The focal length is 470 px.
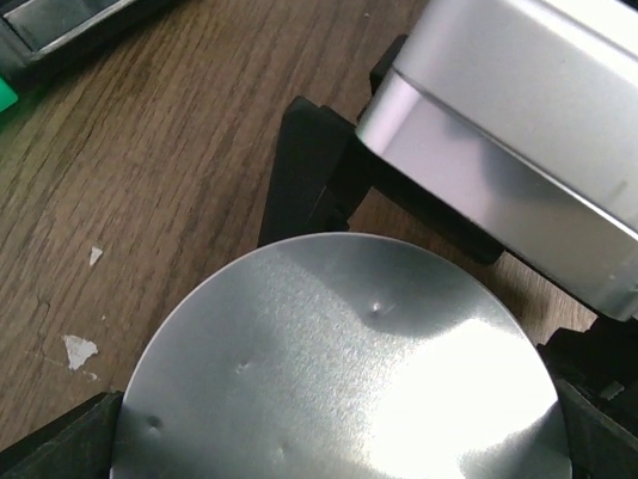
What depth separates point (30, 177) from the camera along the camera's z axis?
8.67 inches

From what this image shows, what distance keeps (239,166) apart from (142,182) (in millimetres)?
45

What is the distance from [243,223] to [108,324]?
0.227 feet

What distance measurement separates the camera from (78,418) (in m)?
0.075

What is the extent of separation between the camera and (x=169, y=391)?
0.286 feet

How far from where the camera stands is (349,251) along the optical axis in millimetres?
94

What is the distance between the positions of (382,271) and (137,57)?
203mm

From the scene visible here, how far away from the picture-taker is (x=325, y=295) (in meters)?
0.091

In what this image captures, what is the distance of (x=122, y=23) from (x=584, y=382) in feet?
0.742

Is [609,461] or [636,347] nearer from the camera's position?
[609,461]

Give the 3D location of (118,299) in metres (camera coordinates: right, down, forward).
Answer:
(-0.084, 0.025, 0.199)

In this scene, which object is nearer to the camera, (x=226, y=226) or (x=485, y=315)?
(x=485, y=315)

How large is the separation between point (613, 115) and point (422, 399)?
5.7cm

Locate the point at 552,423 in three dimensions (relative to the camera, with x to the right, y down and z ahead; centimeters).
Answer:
(4.1, 3.2, 8.0)

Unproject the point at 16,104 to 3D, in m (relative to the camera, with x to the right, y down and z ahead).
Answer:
(-0.148, -0.066, 0.233)

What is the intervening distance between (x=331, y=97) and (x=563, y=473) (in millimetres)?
185

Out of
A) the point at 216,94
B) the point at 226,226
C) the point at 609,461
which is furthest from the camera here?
the point at 216,94

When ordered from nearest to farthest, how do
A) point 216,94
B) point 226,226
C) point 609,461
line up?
point 609,461, point 226,226, point 216,94

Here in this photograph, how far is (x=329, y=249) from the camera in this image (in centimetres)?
9.4

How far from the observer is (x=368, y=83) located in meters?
0.225

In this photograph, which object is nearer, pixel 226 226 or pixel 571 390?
pixel 571 390

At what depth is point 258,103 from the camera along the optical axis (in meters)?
0.225

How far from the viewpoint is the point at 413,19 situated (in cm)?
23.6
